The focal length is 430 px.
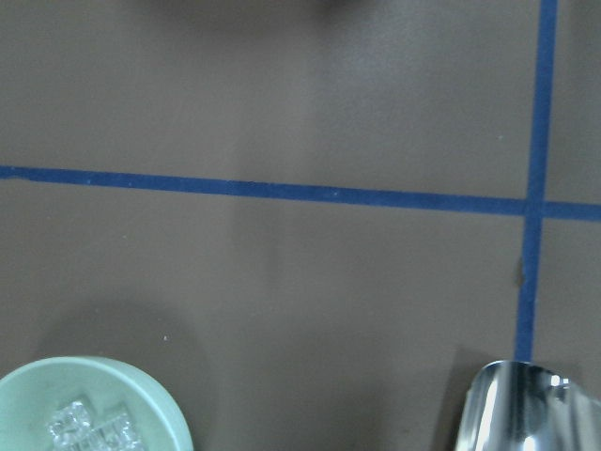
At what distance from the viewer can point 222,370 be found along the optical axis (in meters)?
0.276

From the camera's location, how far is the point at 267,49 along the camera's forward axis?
28.7 centimetres

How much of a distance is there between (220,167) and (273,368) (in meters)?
0.133

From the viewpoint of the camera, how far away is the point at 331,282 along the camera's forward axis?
271 millimetres

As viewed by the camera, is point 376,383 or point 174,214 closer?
point 376,383

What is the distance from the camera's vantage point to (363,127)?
0.274 m

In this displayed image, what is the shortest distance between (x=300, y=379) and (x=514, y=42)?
0.803ft

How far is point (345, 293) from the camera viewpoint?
26.9 cm

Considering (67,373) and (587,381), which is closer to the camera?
(587,381)

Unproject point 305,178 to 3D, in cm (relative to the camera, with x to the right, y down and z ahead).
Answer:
(0.3, -2.9, 27.7)

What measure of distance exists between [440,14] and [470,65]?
3.8 centimetres

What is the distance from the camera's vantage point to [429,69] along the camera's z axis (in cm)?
27.1

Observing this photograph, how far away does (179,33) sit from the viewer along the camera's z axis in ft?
0.972

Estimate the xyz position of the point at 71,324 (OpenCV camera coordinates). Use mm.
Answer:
(-155, 68, 292)

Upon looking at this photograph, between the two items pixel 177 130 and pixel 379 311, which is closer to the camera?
pixel 379 311

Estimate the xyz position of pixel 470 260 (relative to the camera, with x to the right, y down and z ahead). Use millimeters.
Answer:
(101, 22, 261)

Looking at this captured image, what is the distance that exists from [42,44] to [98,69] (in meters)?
0.050

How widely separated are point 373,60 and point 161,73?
0.466 feet

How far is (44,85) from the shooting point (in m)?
0.309

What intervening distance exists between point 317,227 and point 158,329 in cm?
12.4

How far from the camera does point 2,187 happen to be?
307 millimetres
